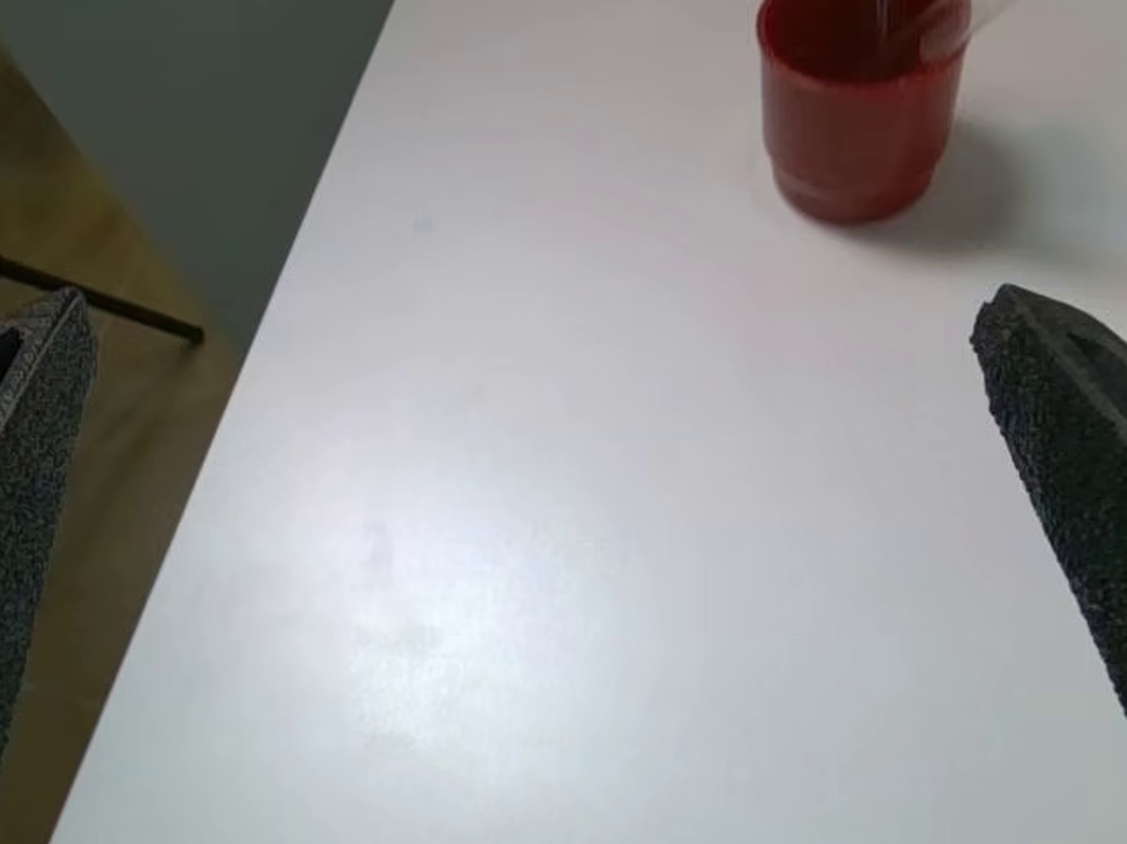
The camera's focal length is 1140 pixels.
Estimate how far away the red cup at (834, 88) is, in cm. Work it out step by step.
Physical size: about 7.2 cm
Edge pixels: (763, 92), (957, 82)
Size in the image = sqrt((957 - 763)^2 + (92 - 82)^2) = 194 px
Distance from the camera = focal length * physical size / size in the image = 1140 * 7.2 / 194 = 42.3 cm
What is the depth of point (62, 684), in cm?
139.5
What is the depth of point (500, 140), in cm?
58.7
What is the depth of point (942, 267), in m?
0.48
